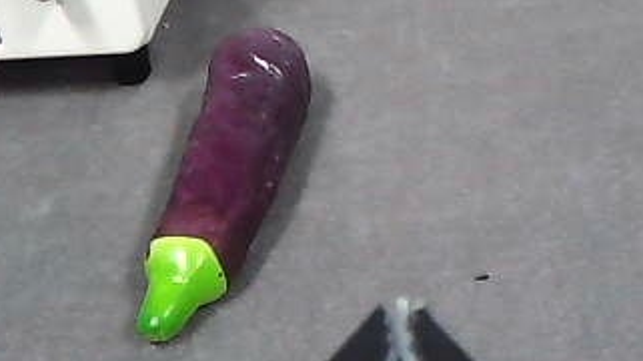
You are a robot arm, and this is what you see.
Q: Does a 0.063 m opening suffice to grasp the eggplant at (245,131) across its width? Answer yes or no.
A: yes
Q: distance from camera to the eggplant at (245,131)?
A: Depth: 33.8 cm.
